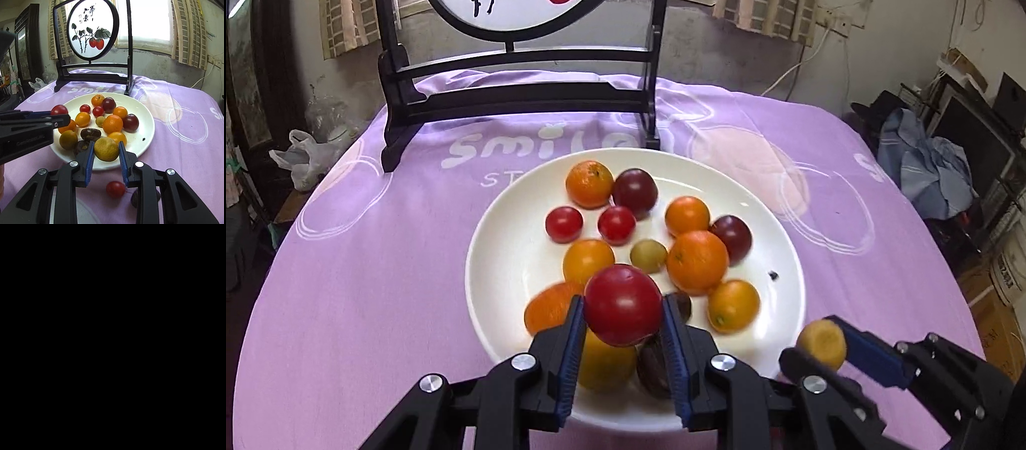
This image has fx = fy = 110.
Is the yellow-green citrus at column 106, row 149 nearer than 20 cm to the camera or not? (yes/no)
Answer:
yes
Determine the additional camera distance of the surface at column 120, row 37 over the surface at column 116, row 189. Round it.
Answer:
71 cm
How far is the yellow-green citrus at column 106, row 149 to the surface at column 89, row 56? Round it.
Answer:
40 cm
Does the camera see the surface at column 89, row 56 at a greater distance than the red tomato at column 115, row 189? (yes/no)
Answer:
yes
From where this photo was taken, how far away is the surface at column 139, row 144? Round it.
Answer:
20 cm
